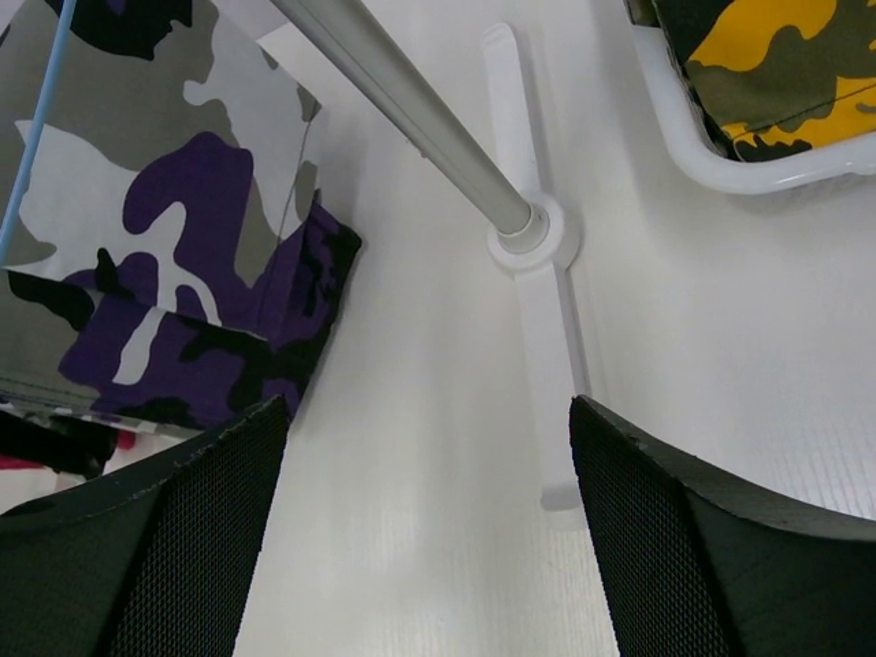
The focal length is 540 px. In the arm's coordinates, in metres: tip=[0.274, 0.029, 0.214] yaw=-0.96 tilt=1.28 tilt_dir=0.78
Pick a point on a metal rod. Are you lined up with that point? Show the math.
Metal rod: pixel (342, 28)
Spot straight below the gripper: (588, 476)
Error right in the picture ≈ -0.024 m
Error up in the picture ≈ 0.135 m
Picture right, in the arm's axes = (cos(yaw), sin(yaw)) = (cos(-0.96), sin(-0.96)) = (0.574, -0.819)
Picture up, in the arm's axes = (-sin(yaw), cos(yaw)) = (0.819, 0.574)
Move = error right * picture right + error up * picture up = -0.024 * (0.574, -0.819) + 0.135 * (0.819, 0.574) = (0.097, 0.097) m
New position = tip + move = (0.274, 0.029) + (0.097, 0.097) = (0.371, 0.126) m
Length of the move = sqrt(0.097^2 + 0.097^2) = 0.137 m
Lined up (within 0.02 m)? 0.137 >= 0.02, so no
